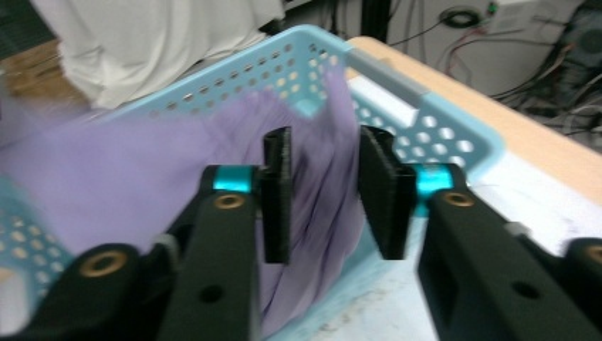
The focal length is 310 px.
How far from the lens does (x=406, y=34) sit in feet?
5.511

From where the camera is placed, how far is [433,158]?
9.02 inches

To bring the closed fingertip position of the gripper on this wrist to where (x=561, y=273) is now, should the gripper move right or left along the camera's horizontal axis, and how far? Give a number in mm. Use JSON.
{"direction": "right", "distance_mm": 44}

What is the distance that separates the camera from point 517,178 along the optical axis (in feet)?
0.864

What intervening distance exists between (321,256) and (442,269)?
6.2 cm

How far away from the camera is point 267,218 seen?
0.287ft

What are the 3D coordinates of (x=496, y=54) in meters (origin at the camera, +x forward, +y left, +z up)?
(1.495, -0.954, 0.563)

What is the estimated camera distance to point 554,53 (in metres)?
1.125

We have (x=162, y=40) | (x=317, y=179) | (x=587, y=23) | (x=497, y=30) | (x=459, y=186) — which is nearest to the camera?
(x=459, y=186)

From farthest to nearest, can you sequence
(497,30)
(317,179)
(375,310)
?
(497,30)
(375,310)
(317,179)

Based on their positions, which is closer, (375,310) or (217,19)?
(375,310)

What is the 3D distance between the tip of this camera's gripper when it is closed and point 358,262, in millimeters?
139

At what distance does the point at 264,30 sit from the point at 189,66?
0.483 m

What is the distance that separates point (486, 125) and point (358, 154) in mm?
121

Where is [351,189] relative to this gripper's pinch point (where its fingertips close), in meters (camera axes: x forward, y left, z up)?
(0.008, -0.011, -0.001)

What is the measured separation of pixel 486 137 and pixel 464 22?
6.194 ft

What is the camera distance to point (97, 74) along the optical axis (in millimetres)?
1358

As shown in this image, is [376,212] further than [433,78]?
No

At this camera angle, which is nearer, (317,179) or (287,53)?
(317,179)

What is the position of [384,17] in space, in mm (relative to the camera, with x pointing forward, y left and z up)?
(1124, -305, 557)

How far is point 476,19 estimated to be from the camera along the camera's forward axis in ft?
5.577

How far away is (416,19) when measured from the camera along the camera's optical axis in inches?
69.56

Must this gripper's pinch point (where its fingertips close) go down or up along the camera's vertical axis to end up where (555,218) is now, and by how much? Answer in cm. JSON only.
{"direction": "down", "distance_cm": 3.1}

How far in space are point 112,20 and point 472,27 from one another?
1.755 meters

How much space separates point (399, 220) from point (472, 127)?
0.138 metres

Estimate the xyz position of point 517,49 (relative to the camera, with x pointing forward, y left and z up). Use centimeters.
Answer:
(150.2, -106.3, 59.3)

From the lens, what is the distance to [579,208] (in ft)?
0.792
